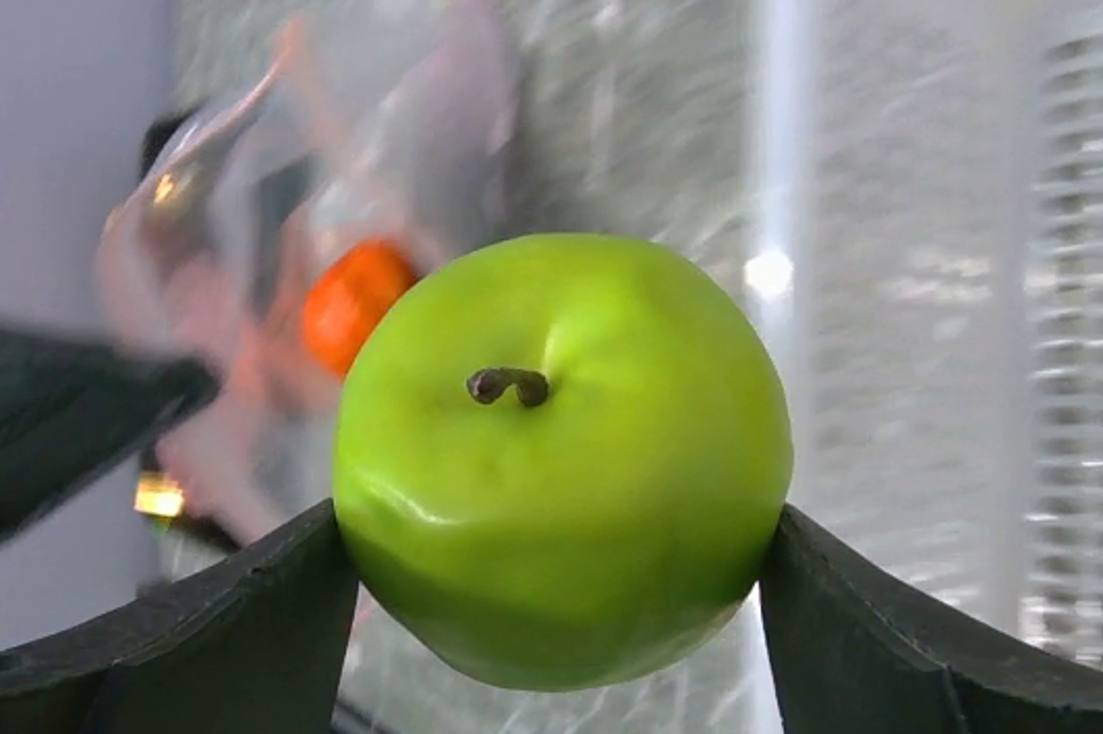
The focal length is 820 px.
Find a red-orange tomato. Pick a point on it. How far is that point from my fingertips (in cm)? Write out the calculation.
Where the fingertips would meet: at (557, 520), depth ~ 14.9 cm
Red-orange tomato: at (359, 287), depth ~ 38.9 cm
Ahead = object depth - fingertip depth = 38.9 - 14.9 = 24.0 cm
Right of the fingertips ~ -10.3 cm
Down from the fingertips ~ -8.1 cm
Straight-line distance = sqrt(ahead**2 + right**2 + down**2) = sqrt(24.0**2 + (-10.3)**2 + (-8.1)**2) = 27.3 cm
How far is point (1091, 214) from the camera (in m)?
0.249
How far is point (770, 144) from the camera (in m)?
0.210
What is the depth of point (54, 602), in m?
0.730
